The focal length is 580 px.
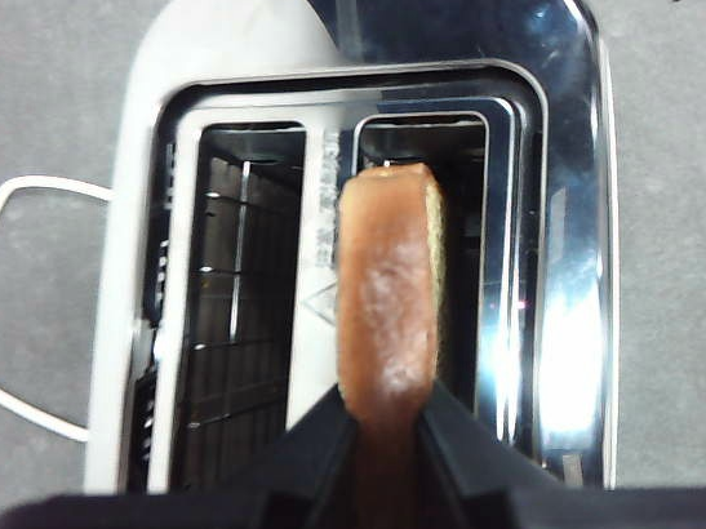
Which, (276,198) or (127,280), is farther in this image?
(276,198)

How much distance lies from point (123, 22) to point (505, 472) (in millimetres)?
446

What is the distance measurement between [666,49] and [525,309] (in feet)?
0.784

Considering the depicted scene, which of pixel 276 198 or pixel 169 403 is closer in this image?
pixel 169 403

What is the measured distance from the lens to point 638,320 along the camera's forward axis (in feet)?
0.997

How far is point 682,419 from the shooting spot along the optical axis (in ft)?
0.964

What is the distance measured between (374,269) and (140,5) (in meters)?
0.409

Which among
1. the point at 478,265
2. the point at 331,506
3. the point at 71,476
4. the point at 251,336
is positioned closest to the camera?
the point at 331,506

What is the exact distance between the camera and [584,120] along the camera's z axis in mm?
148

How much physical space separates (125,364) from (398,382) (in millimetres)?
122

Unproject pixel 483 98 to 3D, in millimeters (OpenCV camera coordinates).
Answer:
(35, -45, 157)

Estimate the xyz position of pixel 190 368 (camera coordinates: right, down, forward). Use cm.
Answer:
(-5.2, 3.3, 19.2)

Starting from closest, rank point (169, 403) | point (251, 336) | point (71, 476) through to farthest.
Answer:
point (169, 403), point (251, 336), point (71, 476)

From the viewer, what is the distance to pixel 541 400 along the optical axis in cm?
14.5

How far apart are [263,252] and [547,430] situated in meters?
0.129

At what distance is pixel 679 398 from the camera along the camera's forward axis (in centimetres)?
29.5

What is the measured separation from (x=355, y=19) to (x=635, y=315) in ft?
0.729

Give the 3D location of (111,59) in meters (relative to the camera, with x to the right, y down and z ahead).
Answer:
(-0.173, -0.147, 0.433)

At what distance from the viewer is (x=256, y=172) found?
22.3cm

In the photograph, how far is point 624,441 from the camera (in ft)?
0.993

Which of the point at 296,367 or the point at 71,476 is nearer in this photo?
the point at 296,367

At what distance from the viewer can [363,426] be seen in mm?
100

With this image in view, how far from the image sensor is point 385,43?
169 mm
